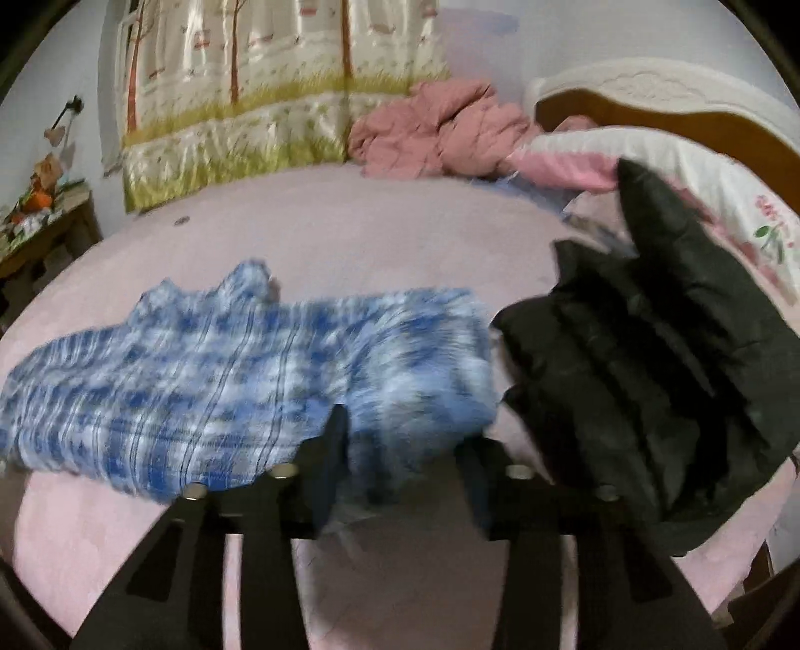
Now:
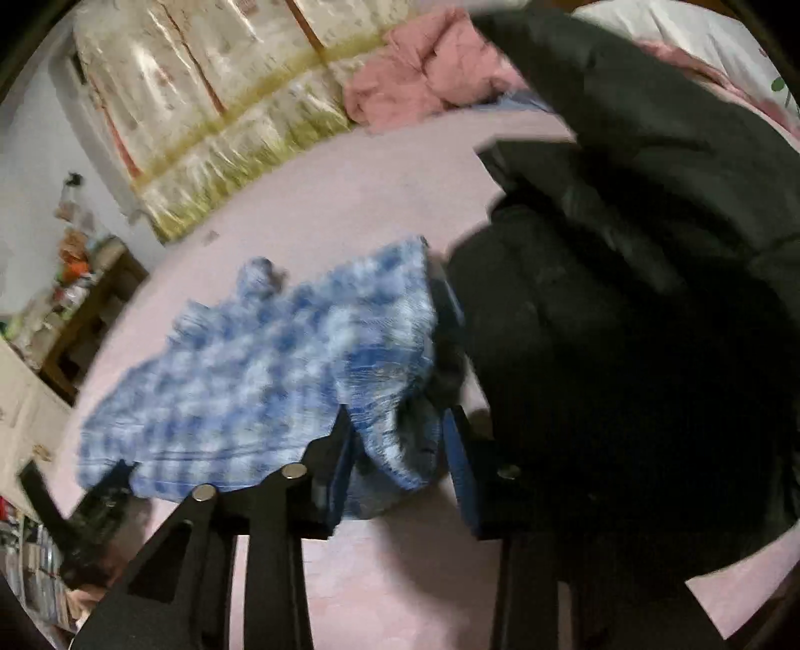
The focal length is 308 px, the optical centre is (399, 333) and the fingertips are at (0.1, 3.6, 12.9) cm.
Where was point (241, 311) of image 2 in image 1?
[243, 308]
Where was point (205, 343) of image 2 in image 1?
[194, 328]
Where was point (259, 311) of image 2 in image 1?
[266, 313]
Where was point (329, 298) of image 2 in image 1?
[354, 322]
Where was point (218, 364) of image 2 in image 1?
[214, 352]
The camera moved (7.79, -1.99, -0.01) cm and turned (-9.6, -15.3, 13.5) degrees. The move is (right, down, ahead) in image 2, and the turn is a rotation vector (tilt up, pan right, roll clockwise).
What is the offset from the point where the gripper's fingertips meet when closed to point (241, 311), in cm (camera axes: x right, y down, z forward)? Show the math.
Same point in image 1: (243, 308)
Lens distortion: small
Without the rotation = (243, 308) rotated by (9.6, 15.3, -13.5) degrees = (327, 285)
Disparity in x = 327 - 241 = 86 px
Pixels from centre = 327 - 399 = -72 px
Depth = (focal length × move right - pixels from centre × move ahead) / disparity = (308 × 7.79 - (-72) × (-0.01)) / 86 = (2399.32 - 0.72) / 86 = 2398.6 / 86 = 27.9 cm
Right of the camera ≈ -15.8 cm
Down from the camera ≈ -2.2 cm
From the fingertips = (right, down, depth) - fingertips = (-15.8, -2.2, 27.9) - (0.1, 3.6, 12.9) = (-15.9, -5.8, 15.0) cm
Between the fingers? no
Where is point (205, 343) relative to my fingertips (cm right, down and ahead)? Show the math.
Same point in image 1: (194, 328)
Lens distortion: large, but it has little effect on this depth
Without the rotation = (194, 328) rotated by (9.6, 15.3, -13.5) degrees = (294, 314)
Disparity in x = 294 - 205 = 89 px
Pixels from centre = 294 - 399 = -105 px
Depth = (focal length × move right - pixels from centre × move ahead) / disparity = (308 × 7.79 - (-105) × (-0.01)) / 89 = (2399.32 - 1.05) / 89 = 2398.27 / 89 = 26.9 cm
Right of the camera ≈ -19.7 cm
Down from the camera ≈ 1.0 cm
From the fingertips = (right, down, depth) - fingertips = (-19.7, 1.0, 26.9) - (0.1, 3.6, 12.9) = (-19.8, -2.6, 14.0) cm
Between the fingers? no
